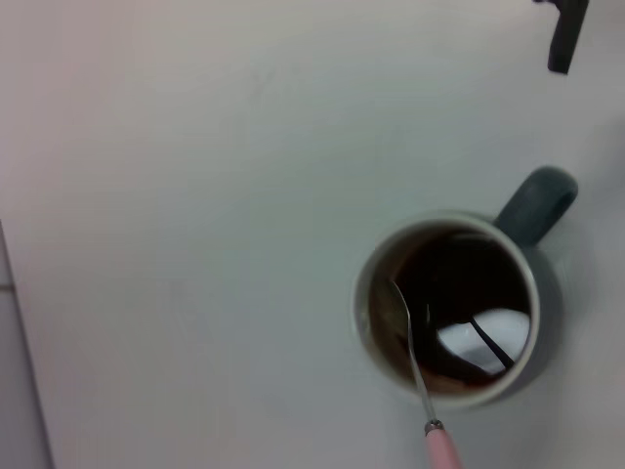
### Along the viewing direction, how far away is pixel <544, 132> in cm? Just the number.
31.6

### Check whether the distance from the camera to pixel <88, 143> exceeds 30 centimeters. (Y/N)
Y

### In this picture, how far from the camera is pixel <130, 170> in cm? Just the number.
42.8

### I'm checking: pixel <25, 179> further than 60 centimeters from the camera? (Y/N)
N

